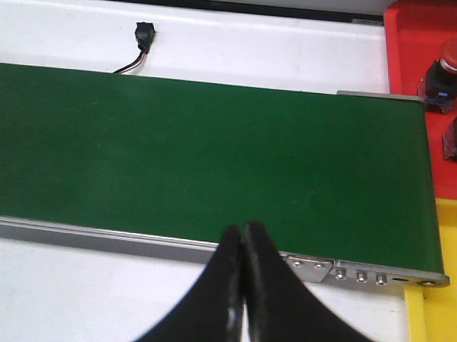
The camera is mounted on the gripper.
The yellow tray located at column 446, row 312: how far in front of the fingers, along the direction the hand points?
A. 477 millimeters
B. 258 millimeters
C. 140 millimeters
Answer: C. 140 millimeters
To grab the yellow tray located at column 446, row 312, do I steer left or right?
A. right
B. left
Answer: A. right
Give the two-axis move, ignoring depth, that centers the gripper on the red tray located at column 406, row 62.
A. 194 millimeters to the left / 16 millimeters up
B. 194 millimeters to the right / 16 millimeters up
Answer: B. 194 millimeters to the right / 16 millimeters up
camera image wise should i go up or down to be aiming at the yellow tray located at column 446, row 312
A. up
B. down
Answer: B. down
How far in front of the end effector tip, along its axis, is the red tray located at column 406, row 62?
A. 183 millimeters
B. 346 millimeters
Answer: B. 346 millimeters
